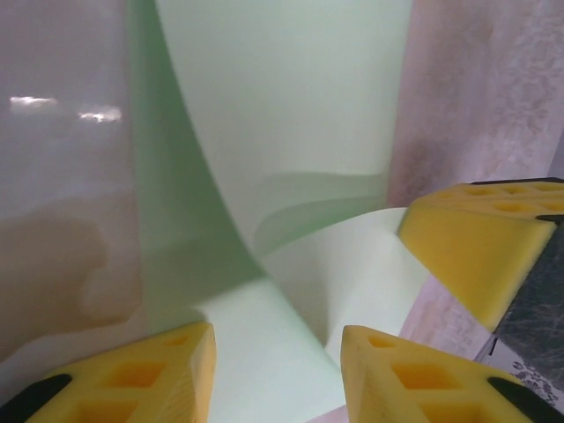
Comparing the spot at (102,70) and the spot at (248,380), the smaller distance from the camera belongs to the spot at (102,70).
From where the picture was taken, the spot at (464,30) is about 0.152 metres away.
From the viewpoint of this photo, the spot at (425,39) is 0.130 metres away.
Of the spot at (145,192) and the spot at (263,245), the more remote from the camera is the spot at (263,245).
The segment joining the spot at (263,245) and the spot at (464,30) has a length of 0.136 metres.
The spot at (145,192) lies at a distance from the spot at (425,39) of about 0.119 metres.
